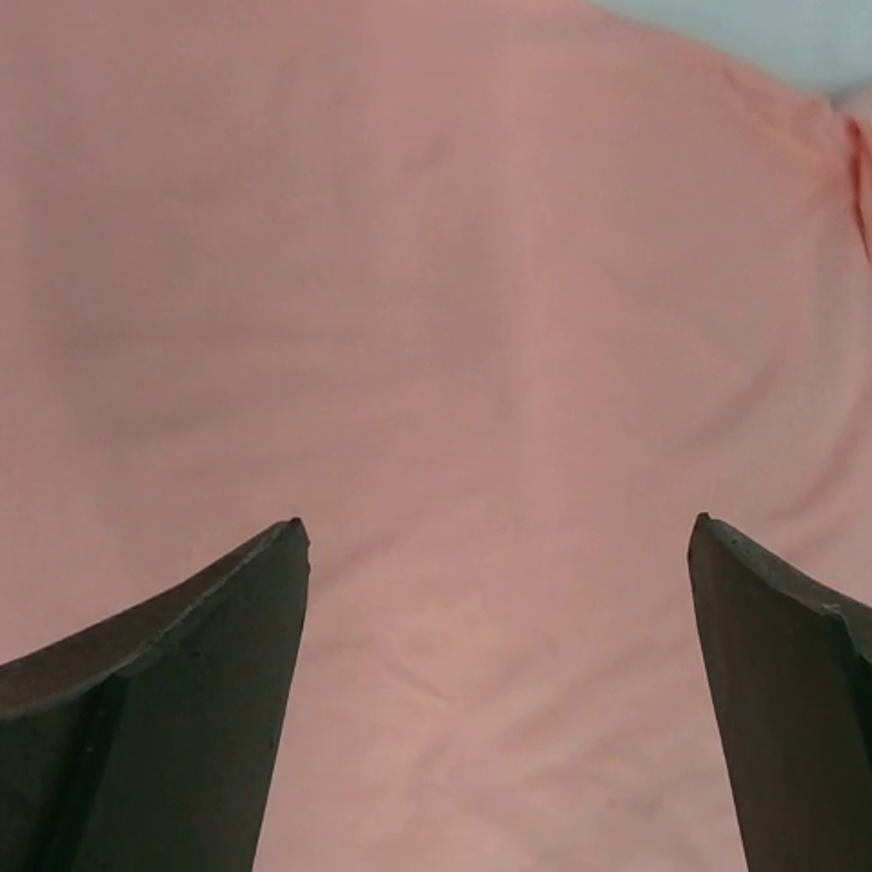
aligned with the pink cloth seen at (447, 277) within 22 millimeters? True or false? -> false
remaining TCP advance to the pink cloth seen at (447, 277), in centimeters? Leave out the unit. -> 12.8
